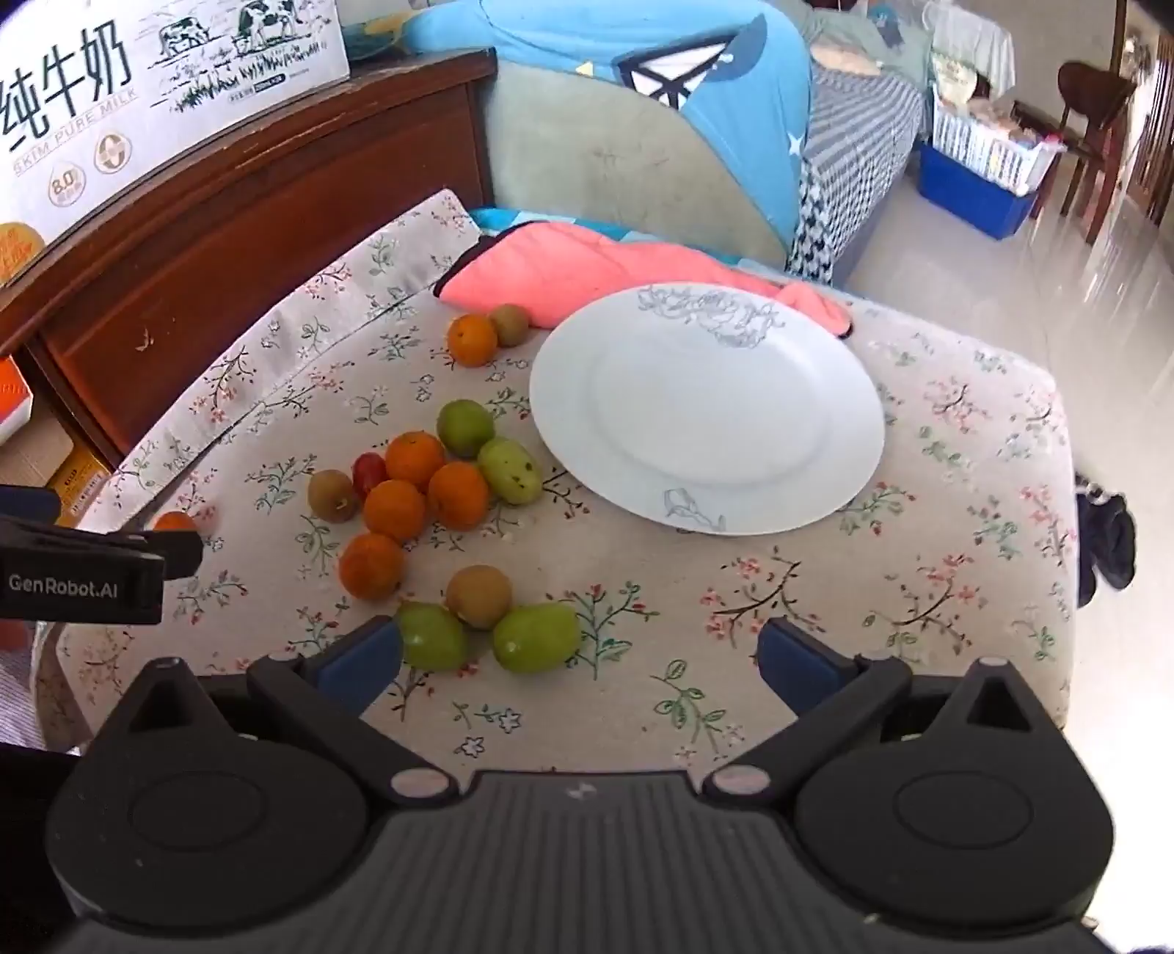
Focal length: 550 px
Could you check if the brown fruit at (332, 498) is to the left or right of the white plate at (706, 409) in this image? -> left
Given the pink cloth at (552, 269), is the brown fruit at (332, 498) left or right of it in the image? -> left
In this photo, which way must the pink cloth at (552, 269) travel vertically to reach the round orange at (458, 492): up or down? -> down
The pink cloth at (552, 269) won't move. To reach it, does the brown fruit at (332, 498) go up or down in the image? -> up
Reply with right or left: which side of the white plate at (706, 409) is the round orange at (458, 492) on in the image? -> left
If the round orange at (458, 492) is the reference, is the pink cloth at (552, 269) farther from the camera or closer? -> farther
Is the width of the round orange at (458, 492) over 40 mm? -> Nope
